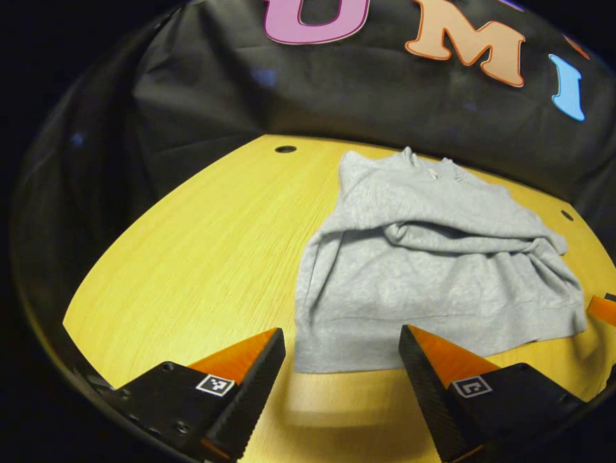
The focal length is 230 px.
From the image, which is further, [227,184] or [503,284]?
[227,184]

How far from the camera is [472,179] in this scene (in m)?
0.384

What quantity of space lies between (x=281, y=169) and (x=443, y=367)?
0.444m

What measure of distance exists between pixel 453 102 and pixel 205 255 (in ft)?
2.042

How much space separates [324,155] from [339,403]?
505mm

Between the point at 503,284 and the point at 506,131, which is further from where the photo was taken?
the point at 506,131

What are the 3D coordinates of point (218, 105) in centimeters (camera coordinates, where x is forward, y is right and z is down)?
(53.0, -28.2, -41.8)

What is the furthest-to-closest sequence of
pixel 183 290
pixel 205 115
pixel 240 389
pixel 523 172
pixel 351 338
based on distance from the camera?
pixel 205 115 > pixel 523 172 > pixel 183 290 > pixel 351 338 > pixel 240 389

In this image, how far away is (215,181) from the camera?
418 mm

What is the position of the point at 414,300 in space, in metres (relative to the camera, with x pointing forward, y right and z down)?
(0.201, 0.106, 0.080)

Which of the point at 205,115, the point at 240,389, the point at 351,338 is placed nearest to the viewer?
the point at 240,389

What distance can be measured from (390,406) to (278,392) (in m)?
0.093

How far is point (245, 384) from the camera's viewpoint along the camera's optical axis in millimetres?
74

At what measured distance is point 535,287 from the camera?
16.5 cm

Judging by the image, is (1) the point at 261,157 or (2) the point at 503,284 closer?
(2) the point at 503,284

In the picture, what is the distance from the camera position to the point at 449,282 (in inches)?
8.18

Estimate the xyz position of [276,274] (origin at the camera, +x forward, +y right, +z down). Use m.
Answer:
(0.235, -0.035, 0.052)

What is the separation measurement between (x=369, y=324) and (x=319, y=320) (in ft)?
0.149

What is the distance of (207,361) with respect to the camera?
90 millimetres

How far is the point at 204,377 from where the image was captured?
69mm

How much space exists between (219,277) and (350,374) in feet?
0.569

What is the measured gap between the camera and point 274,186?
384 millimetres

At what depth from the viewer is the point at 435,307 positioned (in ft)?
0.615
